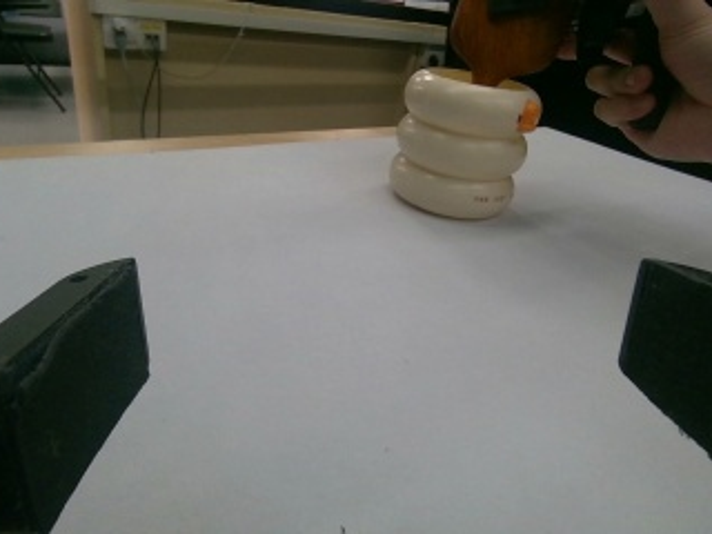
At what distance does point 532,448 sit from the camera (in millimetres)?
195

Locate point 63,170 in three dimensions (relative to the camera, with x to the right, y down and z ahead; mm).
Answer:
(-223, -74, 355)

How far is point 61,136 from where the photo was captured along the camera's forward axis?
7.818 feet

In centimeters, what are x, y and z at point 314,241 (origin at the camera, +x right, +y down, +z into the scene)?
(-2.8, -1.7, 32.0)

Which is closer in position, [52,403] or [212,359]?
[52,403]

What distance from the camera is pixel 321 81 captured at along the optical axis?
1.761 m

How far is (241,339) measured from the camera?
0.224m

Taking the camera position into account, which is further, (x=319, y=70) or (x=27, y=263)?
(x=319, y=70)

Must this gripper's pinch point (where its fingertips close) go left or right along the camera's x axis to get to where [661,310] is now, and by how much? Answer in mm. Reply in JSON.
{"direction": "right", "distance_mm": 49}

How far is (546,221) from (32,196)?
1.282 feet

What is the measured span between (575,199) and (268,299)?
0.348 meters

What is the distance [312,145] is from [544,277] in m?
0.281

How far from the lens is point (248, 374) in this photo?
205 millimetres

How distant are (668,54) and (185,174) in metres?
0.345

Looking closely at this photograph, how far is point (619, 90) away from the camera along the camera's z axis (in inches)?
13.50

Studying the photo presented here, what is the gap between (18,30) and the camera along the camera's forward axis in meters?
2.673

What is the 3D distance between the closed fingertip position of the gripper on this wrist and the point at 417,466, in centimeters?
10.0

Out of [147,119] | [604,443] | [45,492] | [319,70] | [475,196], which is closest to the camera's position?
[45,492]

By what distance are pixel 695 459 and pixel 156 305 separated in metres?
0.248

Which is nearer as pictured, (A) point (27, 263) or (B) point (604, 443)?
(B) point (604, 443)

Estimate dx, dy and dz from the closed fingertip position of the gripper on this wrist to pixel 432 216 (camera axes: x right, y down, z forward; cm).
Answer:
(5.5, -4.1, 27.0)

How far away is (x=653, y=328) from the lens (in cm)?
8.8

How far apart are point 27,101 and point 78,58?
5.812 ft

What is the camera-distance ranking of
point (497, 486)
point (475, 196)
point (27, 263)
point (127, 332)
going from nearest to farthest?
point (127, 332) → point (497, 486) → point (27, 263) → point (475, 196)

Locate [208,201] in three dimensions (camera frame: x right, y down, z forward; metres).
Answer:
(-0.108, -0.048, 0.347)

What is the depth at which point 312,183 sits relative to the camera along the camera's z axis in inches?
16.14

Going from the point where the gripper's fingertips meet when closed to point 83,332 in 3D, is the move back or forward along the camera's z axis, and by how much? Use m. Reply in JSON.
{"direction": "back", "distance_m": 0.044}
